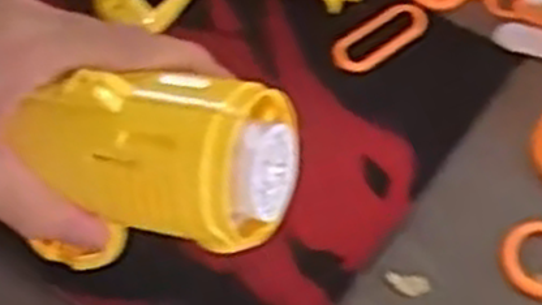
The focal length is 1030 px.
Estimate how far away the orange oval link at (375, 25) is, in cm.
53.3
